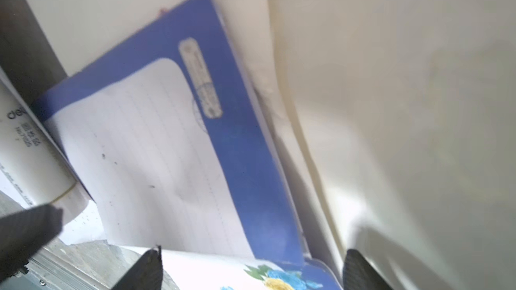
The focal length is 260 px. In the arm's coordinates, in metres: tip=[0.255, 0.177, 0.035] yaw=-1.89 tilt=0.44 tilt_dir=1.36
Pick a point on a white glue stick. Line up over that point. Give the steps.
White glue stick: at (6, 131)
Spot straight below the gripper: (262, 224)
Offset right in the picture ≈ -0.150 m
Offset up in the picture ≈ 0.011 m
Picture right, in the arm's axes = (cos(yaw), sin(yaw)) = (cos(-1.89), sin(-1.89)) = (-0.314, -0.949)
Picture up, in the arm's axes = (-sin(yaw), cos(yaw)) = (0.949, -0.314)
Move = offset right × picture right + offset up × picture up = -0.150 × (-0.314, -0.949) + 0.011 × (0.949, -0.314) = (0.058, 0.139) m
New position = tip + move = (0.255, 0.177) + (0.058, 0.139) = (0.313, 0.316) m
Length of the move = √(0.058² + 0.139²) = 0.151 m
Lined up before the move (within 0.02 m)? 0.151 ≥ 0.02, so no
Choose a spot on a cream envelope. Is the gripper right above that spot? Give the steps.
Cream envelope: at (452, 25)
Spot straight below the gripper: (262, 224)
Offset right in the picture ≈ 0.040 m
Offset up in the picture ≈ 0.079 m
Picture right, in the arm's axes = (cos(yaw), sin(yaw)) = (cos(-1.89), sin(-1.89)) = (-0.314, -0.949)
Picture up, in the arm's axes = (-sin(yaw), cos(yaw)) = (0.949, -0.314)
Move = offset right × picture right + offset up × picture up = 0.040 × (-0.314, -0.949) + 0.079 × (0.949, -0.314) = (0.062, -0.063) m
New position = tip + move = (0.255, 0.177) + (0.062, -0.063) = (0.317, 0.114) m
Length of the move = √(0.062² + (-0.063)²) = 0.088 m
Lined up (within 0.02 m)? 0.088 ≥ 0.02, so no
